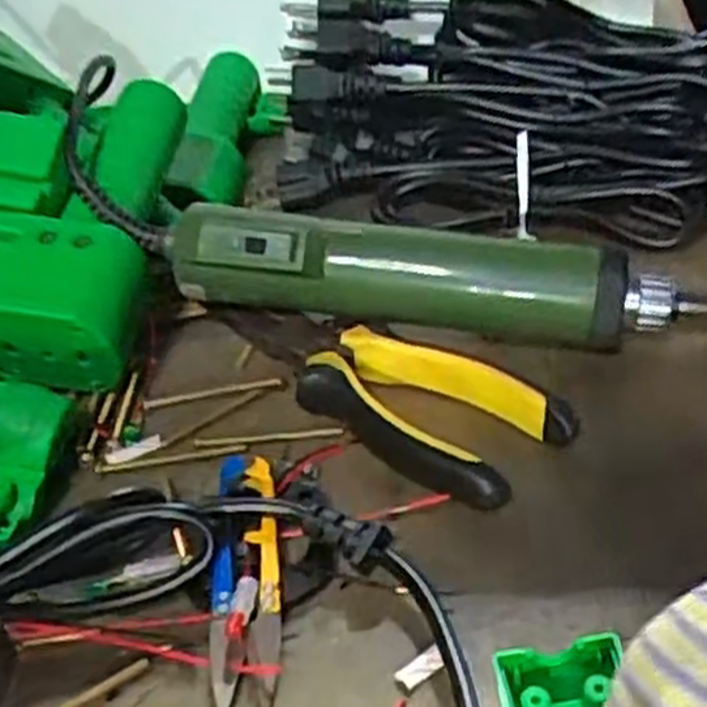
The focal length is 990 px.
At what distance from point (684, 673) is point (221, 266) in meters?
0.269

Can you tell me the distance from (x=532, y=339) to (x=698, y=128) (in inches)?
7.12

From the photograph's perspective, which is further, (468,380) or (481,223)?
(481,223)

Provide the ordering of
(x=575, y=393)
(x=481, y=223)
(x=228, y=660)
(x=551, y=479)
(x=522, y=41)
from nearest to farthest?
(x=228, y=660)
(x=551, y=479)
(x=575, y=393)
(x=481, y=223)
(x=522, y=41)

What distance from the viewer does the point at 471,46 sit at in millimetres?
549

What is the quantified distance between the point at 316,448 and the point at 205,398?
0.059 meters

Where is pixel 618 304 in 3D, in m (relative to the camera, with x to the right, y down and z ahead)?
(0.104, -0.019, 0.384)

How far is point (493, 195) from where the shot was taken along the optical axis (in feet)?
1.655

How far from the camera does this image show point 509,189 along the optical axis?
50.5 cm

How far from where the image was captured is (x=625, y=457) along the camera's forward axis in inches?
14.07

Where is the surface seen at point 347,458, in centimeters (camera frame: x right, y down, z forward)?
(-0.2, 3.9, 36.5)

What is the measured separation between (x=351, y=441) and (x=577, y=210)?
0.186m

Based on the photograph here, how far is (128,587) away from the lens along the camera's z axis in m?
0.322

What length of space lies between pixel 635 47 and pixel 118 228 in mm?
313

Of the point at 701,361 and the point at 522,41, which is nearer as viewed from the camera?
the point at 701,361

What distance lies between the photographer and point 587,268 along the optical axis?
0.392m

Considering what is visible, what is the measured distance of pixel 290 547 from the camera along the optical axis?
331mm

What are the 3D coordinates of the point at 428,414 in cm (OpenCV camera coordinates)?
(3.0, 2.4, 39.3)

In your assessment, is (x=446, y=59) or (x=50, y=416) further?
(x=446, y=59)

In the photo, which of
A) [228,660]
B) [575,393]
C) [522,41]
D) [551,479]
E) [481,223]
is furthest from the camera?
[522,41]

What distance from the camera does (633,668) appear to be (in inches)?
7.32

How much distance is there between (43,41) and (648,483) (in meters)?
0.444

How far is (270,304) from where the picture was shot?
1.372 feet
